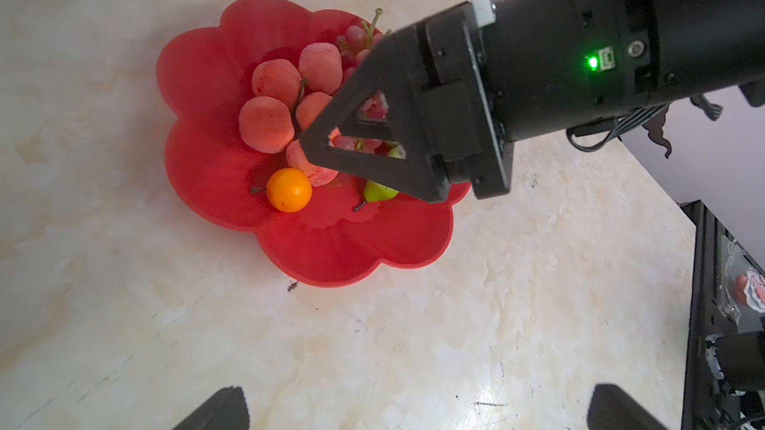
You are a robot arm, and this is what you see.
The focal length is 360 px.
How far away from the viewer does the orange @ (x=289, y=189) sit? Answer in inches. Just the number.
10.7
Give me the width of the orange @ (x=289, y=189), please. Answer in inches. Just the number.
1.3
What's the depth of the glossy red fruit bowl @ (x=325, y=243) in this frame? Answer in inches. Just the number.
11.2
